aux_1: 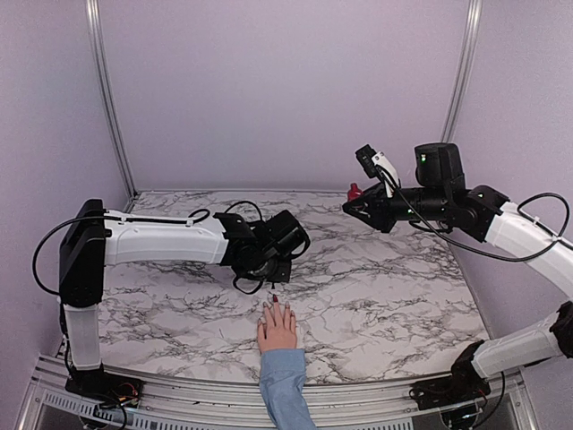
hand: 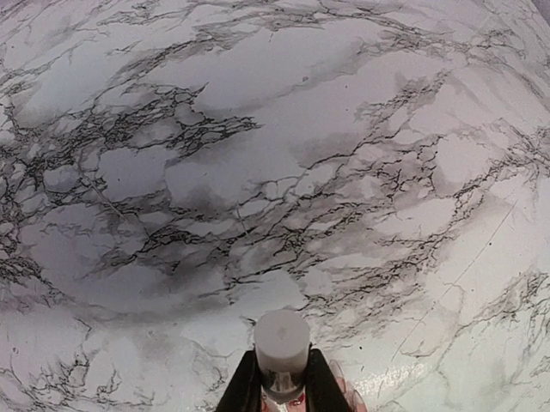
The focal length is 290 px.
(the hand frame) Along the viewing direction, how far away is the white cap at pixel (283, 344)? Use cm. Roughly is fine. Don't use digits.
seven centimetres

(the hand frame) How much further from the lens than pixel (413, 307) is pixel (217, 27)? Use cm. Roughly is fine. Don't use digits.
three centimetres

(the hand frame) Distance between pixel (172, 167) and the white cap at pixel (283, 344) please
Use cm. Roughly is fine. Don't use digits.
sixteen centimetres

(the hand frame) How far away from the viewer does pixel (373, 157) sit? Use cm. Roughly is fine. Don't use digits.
twenty centimetres

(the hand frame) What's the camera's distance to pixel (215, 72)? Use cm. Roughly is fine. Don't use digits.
twenty-one centimetres

